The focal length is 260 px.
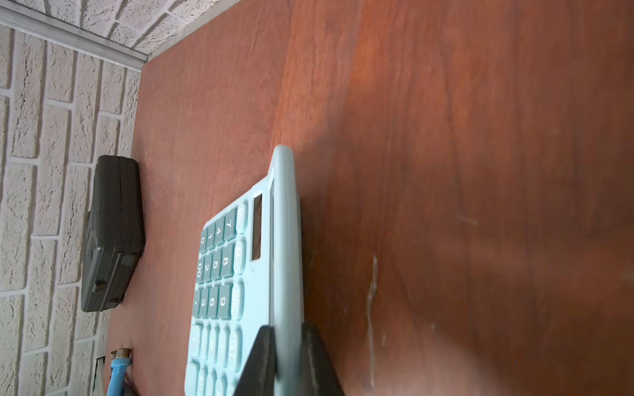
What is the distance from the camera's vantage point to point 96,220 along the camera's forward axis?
366mm

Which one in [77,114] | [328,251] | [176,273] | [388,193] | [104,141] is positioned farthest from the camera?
[104,141]

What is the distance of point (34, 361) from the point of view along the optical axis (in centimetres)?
53.5

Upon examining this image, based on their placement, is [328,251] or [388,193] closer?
[388,193]

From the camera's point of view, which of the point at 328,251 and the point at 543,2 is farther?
the point at 328,251

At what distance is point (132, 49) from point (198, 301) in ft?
1.867

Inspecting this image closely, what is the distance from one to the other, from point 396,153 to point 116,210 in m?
0.450

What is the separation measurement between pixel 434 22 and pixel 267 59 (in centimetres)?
12.3

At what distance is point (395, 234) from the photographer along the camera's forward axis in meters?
0.117

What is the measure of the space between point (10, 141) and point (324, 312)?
704 mm

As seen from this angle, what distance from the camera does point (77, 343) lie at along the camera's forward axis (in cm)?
58.6

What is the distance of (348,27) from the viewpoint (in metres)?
0.143

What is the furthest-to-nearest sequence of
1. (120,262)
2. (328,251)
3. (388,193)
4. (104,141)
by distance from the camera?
(104,141) → (120,262) → (328,251) → (388,193)

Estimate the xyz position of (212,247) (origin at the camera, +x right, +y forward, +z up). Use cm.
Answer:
(-7.5, 17.9, -3.3)

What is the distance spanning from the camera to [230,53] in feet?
0.772

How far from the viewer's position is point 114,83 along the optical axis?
0.543 m

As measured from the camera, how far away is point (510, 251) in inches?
3.59

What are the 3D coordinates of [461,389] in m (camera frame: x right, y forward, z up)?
(0.049, 0.097, -0.062)

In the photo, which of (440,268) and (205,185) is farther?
(205,185)

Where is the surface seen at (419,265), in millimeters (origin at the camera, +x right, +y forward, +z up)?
(40, 109, -25)

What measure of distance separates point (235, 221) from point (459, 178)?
0.385ft

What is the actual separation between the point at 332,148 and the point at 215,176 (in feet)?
0.462

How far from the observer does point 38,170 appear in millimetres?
481
